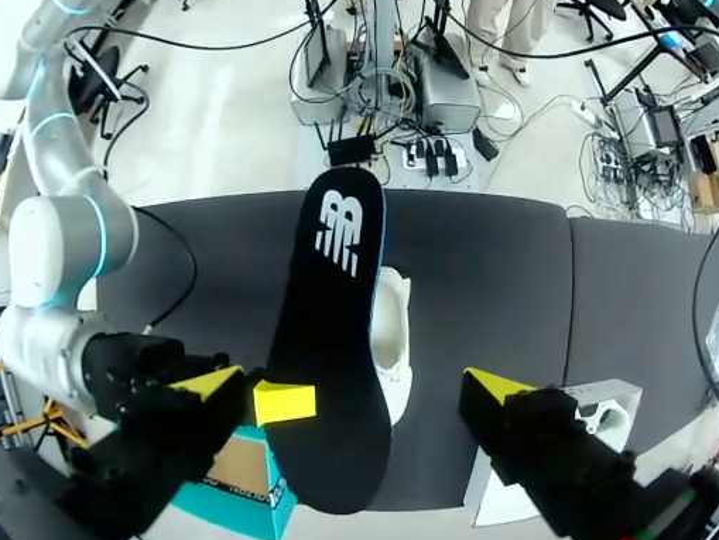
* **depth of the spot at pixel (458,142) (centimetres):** 118.2
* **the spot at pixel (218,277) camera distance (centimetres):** 56.8
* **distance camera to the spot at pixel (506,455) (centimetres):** 6.4
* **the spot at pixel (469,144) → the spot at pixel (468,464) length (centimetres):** 121.3
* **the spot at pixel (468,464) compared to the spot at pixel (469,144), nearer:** spot at pixel (468,464)
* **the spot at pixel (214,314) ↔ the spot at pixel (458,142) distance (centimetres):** 116.8
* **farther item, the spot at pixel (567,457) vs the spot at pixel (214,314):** spot at pixel (214,314)
